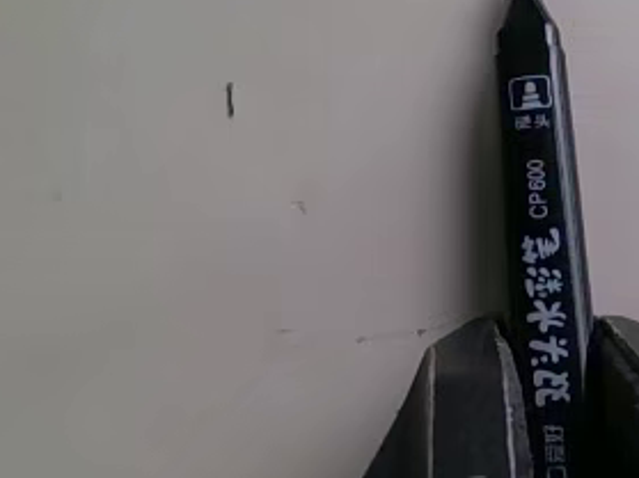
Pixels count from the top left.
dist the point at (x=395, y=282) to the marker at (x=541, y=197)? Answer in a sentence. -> A straight line from the point at (x=395, y=282) to the marker at (x=541, y=197) would be 2.1 centimetres long.
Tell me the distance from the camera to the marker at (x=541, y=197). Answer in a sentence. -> The depth of the marker at (x=541, y=197) is 10.1 centimetres.
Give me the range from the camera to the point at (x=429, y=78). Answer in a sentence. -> Along the camera's viewing axis, the point at (x=429, y=78) is 12.4 centimetres out.
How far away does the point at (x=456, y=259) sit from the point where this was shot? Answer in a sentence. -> The camera sees the point at (x=456, y=259) at a depth of 11.2 centimetres.
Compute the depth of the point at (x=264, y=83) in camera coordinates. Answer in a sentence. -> The depth of the point at (x=264, y=83) is 12.7 centimetres.
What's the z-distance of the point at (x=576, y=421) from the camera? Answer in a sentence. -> The distance between the lens and the point at (x=576, y=421) is 8.7 centimetres.
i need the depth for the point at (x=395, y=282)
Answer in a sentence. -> The point at (x=395, y=282) sits 11.1 centimetres from the camera.
